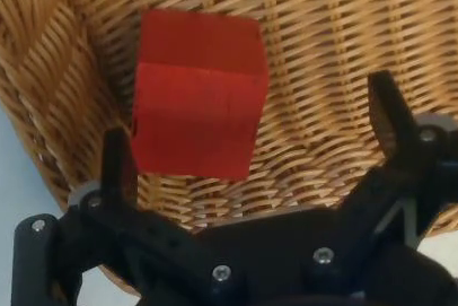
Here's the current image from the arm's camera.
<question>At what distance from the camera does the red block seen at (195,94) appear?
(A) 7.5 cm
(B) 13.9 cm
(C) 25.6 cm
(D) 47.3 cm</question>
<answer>C</answer>
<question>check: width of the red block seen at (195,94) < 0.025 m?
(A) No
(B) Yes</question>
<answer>A</answer>
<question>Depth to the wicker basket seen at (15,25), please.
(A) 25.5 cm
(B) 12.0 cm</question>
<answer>A</answer>
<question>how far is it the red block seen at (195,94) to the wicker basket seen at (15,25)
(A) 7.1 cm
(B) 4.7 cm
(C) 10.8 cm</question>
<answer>A</answer>
